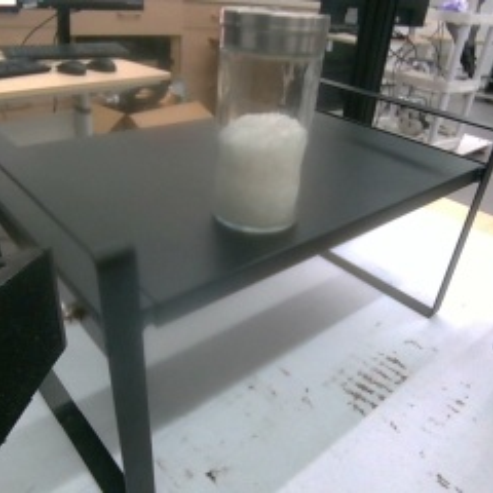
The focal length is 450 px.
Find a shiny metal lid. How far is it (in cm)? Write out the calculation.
Position in the image: (261, 31)
Opposite edges: (222, 27), (326, 37)
Apparent span = sqrt((326 - 222)**2 + (37 - 27)**2) = 104 px
Real span ~ 4.4 cm
Depth = focal length * real span / apparent span = 450 * 4.4 / 104 = 19.0 cm
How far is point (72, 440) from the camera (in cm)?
28.2
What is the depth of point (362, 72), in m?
1.52
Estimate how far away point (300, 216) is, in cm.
24.8
